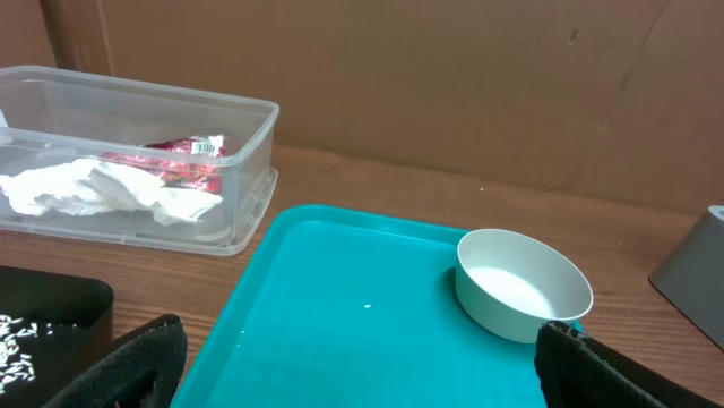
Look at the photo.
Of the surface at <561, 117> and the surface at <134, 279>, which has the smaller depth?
surface at <134, 279>
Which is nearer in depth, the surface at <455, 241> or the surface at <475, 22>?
surface at <455, 241>
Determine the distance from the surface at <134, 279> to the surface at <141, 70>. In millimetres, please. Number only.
399
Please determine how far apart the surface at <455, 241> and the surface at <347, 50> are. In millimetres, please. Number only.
313
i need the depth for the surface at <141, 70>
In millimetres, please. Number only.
568
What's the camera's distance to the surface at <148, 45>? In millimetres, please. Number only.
548
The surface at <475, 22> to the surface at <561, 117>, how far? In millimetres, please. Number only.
197
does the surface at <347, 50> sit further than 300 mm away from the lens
yes
